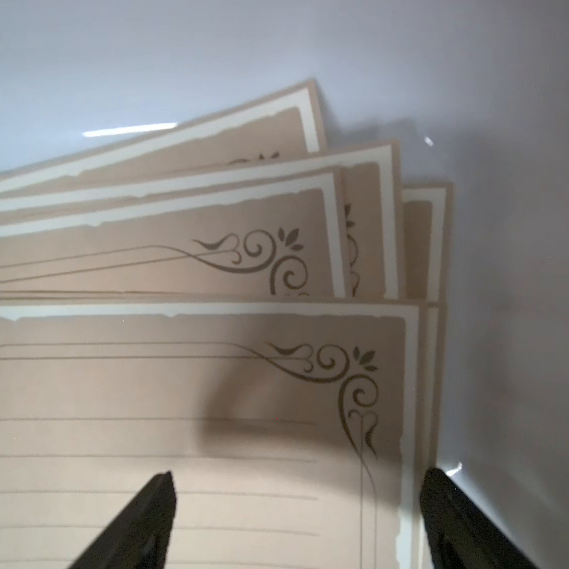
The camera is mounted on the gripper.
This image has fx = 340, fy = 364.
forward TCP travel left to the sheets at (115, 417): 0.017 m
the sheets at (115, 417) side relative to gripper (left/right): Left
vertical end effector jog to the sheets at (115, 417) in wrist frame: 0.009 m up
